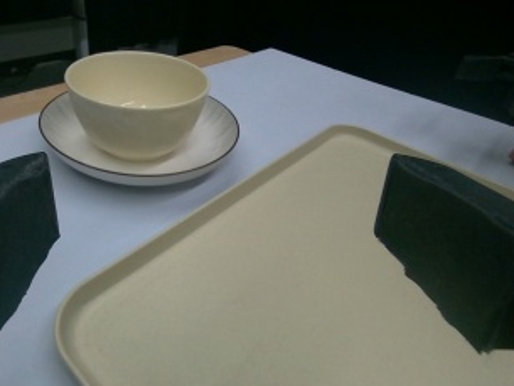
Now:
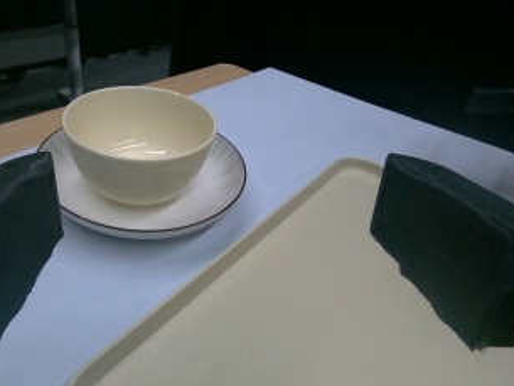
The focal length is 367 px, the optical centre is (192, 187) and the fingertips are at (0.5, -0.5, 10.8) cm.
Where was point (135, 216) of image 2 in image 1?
[133, 168]
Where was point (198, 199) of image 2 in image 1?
[192, 157]
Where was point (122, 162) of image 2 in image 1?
[119, 110]
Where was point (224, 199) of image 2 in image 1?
[217, 154]
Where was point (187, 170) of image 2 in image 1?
[180, 123]
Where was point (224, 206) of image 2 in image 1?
[217, 158]
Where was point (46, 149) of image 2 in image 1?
[50, 111]
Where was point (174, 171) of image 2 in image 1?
[168, 121]
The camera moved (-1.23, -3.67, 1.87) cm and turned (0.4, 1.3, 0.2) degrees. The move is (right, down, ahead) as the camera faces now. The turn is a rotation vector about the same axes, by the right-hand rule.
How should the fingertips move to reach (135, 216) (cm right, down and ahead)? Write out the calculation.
Match in image 1: (133, 168)
Lens distortion: small
Corrected for the turn = (133, 168) rotated by (-0.4, -1.3, -0.2) degrees = (124, 171)
Parallax in y = 171 - 216 = -45 px
Pixels from centre = 171 - 187 = -16 px
Depth = (focal length * move down - pixels from centre * move ahead) / parallax = (367 * (-3.67) - (-16) * 1.87) / (-45) = (-1346.89 - (-29.92)) / (-45) = -1316.97 / (-45) = 29.3 cm
Right of the camera = (x - centre x) * depth / focal length = (135 - 192) * 29.3 / 367 = -4.6 cm
Down from the camera = (y - centre y) * depth / focal length = (216 - 187) * 29.3 / 367 = 2.3 cm
Offset = (right, down, depth) - fingertips = (-4.6, 2.3, 29.3) - (0.5, -0.5, 10.8) = (-5.1, 2.8, 18.5) cm
Would closing now pinch that exact spot? no
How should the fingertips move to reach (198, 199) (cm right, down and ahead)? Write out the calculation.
Match in image 1: (192, 157)
Lens distortion: small
Corrected for the turn = (192, 157) rotated by (-0.4, -1.3, -0.2) degrees = (184, 160)
Parallax in y = 160 - 199 = -39 px
Pixels from centre = 160 - 187 = -27 px
Depth = (focal length * move down - pixels from centre * move ahead) / parallax = (367 * (-3.67) - (-27) * 1.87) / (-39) = (-1346.89 - (-50.49)) / (-39) = -1296.4 / (-39) = 33.2 cm
Right of the camera = (x - centre x) * depth / focal length = (198 - 192) * 33.2 / 367 = 0.5 cm
Down from the camera = (y - centre y) * depth / focal length = (199 - 187) * 33.2 / 367 = 1.1 cm
Offset = (right, down, depth) - fingertips = (0.5, 1.1, 33.2) - (0.5, -0.5, 10.8) = (0.0, 1.6, 22.4) cm
Would closing now pinch that exact spot? no
